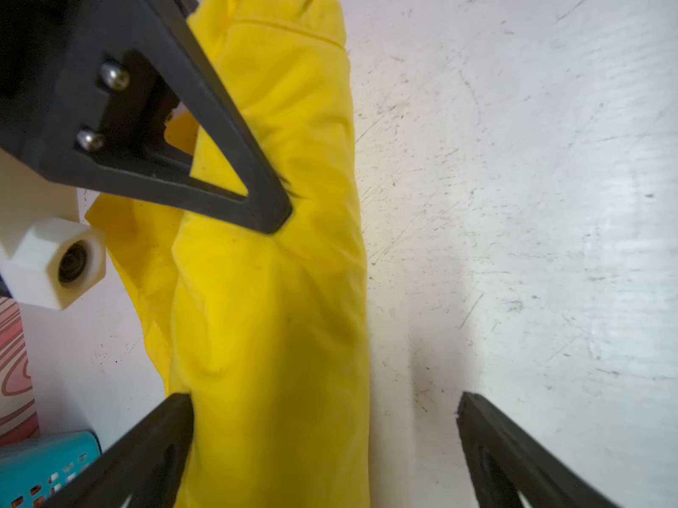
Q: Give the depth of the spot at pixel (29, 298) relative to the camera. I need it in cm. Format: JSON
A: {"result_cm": 12.0}
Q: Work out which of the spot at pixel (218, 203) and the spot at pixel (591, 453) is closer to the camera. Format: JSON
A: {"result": "spot at pixel (218, 203)"}
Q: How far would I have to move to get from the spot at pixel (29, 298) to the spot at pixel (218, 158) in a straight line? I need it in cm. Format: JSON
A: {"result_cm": 11.3}
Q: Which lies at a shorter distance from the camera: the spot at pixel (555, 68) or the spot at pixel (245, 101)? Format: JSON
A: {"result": "spot at pixel (245, 101)"}
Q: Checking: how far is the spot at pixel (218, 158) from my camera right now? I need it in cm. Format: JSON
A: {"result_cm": 9.6}
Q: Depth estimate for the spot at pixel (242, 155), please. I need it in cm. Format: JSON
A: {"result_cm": 8.8}
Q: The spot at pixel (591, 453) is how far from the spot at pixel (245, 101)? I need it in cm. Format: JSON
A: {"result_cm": 19.7}
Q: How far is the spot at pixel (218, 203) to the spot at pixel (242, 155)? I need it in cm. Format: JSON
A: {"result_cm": 1.9}
